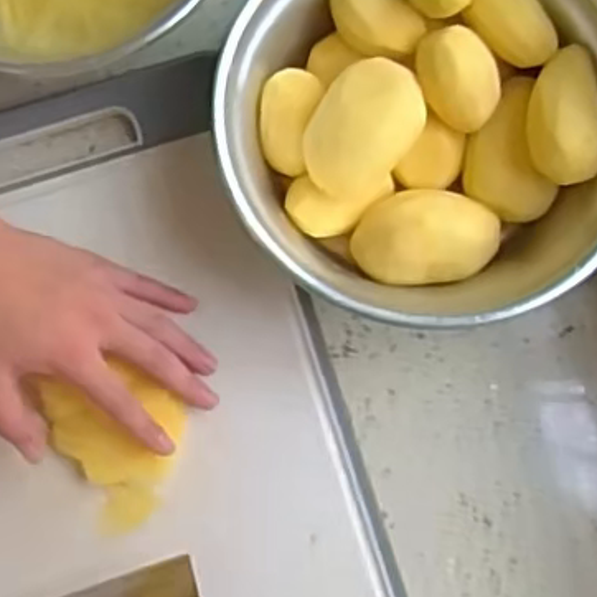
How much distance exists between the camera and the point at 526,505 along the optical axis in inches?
24.24

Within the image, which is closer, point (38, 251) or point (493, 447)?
point (38, 251)

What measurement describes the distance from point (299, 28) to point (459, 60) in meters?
0.11

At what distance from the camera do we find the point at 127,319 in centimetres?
56.3

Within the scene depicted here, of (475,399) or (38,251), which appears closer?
(38,251)

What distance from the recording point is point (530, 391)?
2.047 ft

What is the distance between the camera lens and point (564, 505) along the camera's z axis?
614mm

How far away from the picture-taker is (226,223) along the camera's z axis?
615 mm

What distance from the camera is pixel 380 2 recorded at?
581 millimetres

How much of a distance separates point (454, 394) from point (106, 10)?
0.35 meters

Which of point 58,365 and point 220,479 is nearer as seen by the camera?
point 58,365

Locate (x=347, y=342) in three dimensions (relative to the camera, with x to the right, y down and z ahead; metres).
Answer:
(0.031, 0.028, 0.626)

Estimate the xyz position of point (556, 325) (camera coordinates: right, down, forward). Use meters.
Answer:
(0.167, 0.017, 0.627)

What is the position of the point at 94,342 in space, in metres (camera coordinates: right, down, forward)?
(-0.121, 0.026, 0.542)

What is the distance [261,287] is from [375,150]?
0.12 m

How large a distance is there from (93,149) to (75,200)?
0.04 m

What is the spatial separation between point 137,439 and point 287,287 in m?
0.14

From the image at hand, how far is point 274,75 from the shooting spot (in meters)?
0.59

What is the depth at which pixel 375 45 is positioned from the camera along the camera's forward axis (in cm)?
58.5

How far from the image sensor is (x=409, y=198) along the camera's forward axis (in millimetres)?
586

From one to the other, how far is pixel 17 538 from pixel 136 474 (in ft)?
0.29
